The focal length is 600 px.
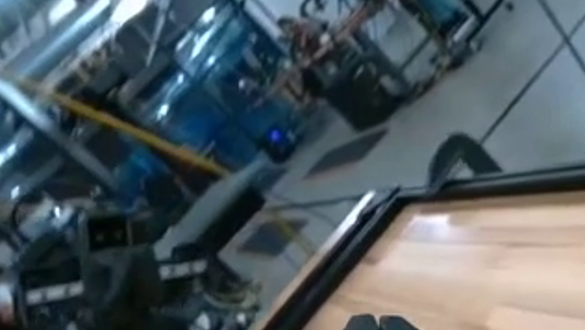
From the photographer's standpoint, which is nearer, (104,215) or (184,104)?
(104,215)

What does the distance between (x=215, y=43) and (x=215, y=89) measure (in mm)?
391

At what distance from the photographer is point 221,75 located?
212.66 inches

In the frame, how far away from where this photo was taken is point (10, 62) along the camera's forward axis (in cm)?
504.5

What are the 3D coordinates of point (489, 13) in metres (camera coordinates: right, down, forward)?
(1.680, -1.268, 5.150)

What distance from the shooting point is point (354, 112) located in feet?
17.981

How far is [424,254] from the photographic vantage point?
2.195ft

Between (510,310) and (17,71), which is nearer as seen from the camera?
(510,310)

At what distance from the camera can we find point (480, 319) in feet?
1.612

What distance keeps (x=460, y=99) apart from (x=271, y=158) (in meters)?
1.994

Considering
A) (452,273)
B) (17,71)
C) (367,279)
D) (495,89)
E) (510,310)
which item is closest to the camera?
(510,310)

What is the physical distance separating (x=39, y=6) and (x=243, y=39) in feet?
5.269

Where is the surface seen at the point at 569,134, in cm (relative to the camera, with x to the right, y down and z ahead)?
(123.3, -13.5, 261.8)

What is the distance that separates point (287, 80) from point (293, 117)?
331 mm

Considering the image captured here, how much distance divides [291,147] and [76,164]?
14.427ft

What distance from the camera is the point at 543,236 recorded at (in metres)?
0.526

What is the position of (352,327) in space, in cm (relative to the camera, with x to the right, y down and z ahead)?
(1.0, 2.7, 9.6)

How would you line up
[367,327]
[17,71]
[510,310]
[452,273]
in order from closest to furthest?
[367,327] → [510,310] → [452,273] → [17,71]

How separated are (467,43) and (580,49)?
1837mm

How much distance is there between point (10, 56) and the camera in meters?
5.041

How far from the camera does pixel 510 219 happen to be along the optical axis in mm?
594

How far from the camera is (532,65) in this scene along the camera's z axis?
3.632 meters

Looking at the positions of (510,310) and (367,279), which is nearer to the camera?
(510,310)
